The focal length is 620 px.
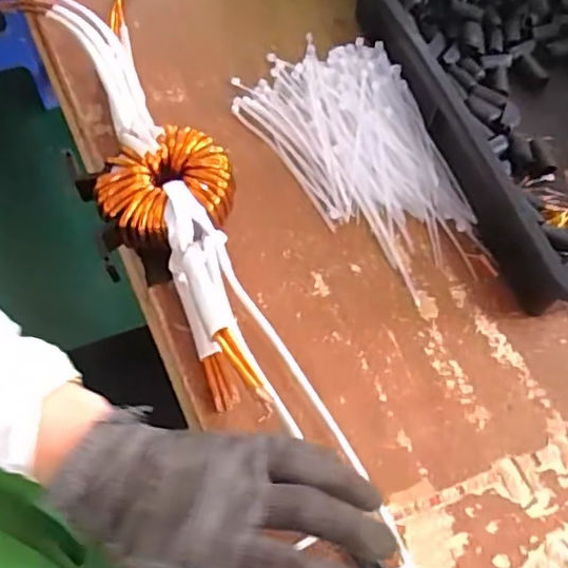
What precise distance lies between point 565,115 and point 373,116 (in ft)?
0.62

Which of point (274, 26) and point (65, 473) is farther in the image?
point (274, 26)

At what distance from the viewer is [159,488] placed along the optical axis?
294mm

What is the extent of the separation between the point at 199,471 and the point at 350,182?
26.8 cm

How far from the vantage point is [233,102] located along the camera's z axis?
0.53m

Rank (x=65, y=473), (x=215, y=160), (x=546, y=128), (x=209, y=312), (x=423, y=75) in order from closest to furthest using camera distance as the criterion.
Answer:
1. (x=65, y=473)
2. (x=209, y=312)
3. (x=215, y=160)
4. (x=423, y=75)
5. (x=546, y=128)

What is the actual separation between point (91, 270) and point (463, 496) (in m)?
1.29

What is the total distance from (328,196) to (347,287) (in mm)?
77

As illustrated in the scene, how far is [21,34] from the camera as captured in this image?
1300mm

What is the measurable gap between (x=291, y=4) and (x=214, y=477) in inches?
18.88

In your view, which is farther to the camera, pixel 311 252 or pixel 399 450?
pixel 311 252

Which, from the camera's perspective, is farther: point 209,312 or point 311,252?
point 311,252

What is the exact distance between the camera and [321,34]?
23.44 inches

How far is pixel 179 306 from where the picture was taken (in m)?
0.43

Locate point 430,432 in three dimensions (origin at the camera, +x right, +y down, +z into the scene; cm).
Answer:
(9.4, 9.7, 40.3)

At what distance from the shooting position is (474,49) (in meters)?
0.57

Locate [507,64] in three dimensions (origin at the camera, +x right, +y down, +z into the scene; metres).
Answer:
(0.198, -0.194, 0.588)

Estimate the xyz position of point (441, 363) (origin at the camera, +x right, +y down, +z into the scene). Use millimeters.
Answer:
(106, 56, 432)

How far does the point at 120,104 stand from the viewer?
0.46 meters

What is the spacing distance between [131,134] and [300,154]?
14.0 cm

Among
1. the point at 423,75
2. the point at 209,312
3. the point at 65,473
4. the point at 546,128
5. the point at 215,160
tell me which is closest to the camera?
the point at 65,473

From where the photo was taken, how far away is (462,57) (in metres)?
0.57

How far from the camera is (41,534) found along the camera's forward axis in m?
0.45
